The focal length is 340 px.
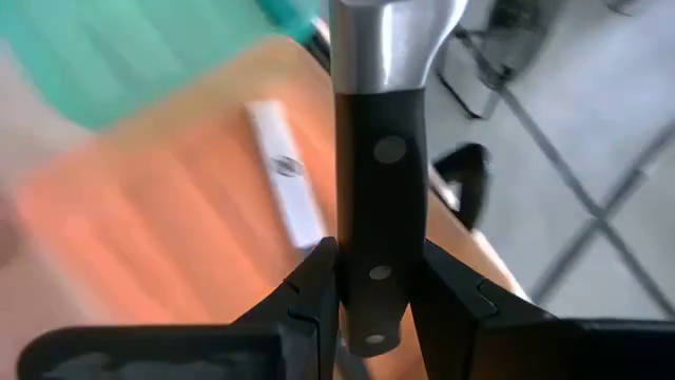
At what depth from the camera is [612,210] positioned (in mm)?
1649

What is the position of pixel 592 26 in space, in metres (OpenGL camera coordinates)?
(1.470, 0.977, -2.008)

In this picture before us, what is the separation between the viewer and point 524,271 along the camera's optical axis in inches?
54.23

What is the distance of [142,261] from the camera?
0.754 ft

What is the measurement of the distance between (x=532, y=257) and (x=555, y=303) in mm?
206

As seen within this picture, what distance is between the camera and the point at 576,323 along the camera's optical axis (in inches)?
1.50

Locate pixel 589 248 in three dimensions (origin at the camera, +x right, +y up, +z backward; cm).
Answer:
(110.3, -25.8, -152.8)

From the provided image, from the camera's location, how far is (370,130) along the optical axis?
65 millimetres

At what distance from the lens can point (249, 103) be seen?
0.276 meters

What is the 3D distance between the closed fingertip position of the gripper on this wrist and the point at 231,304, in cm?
17.1

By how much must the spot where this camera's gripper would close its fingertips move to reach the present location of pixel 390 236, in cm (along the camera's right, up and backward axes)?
(0.0, 0.8, 3.1)

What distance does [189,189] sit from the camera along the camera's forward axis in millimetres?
252

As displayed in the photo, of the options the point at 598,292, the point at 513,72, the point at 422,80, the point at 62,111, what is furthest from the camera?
the point at 598,292

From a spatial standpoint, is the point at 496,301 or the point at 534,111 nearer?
the point at 496,301

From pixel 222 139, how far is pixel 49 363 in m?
0.249

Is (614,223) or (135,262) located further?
(614,223)

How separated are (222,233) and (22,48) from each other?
0.631ft

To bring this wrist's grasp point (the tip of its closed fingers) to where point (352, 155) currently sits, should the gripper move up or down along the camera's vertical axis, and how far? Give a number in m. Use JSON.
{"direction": "up", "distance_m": 0.026}

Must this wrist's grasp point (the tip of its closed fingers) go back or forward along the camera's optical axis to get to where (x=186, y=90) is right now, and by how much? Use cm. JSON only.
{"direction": "forward", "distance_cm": 10.0}

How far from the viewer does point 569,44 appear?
188.8cm

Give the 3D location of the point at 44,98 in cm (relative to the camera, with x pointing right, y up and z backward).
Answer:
(-21.1, 6.5, -23.7)

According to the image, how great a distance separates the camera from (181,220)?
0.245 m

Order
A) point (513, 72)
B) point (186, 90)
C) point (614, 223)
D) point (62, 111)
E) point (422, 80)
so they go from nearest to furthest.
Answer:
point (422, 80) → point (186, 90) → point (62, 111) → point (513, 72) → point (614, 223)

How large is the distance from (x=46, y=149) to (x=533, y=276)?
5.107 ft

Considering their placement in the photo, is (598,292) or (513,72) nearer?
(513,72)

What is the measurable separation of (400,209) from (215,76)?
0.191 m

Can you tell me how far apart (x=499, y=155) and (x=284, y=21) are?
140.8 cm
